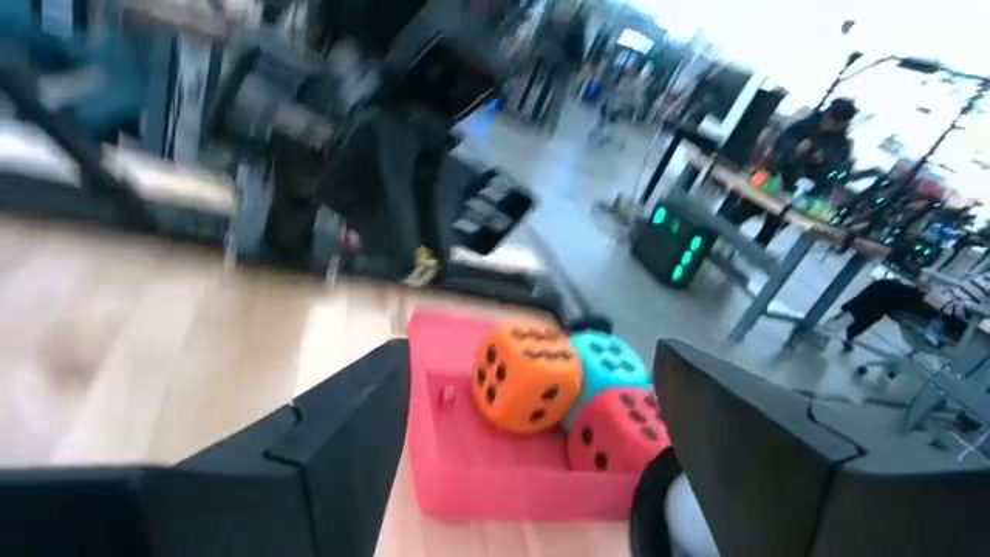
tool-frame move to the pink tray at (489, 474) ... Left by 0.5 inches / down by 8.0 inches / forward by 7.4 inches
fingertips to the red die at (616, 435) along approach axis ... 9.8 inches
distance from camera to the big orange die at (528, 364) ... 17.4 inches
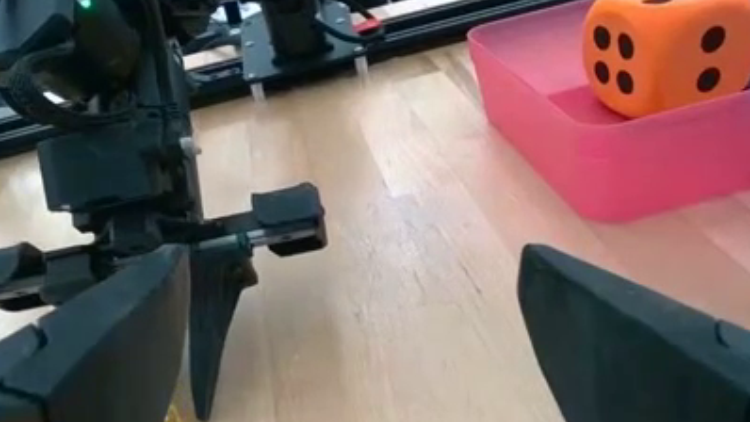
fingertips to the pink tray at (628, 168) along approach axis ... 7.9 inches
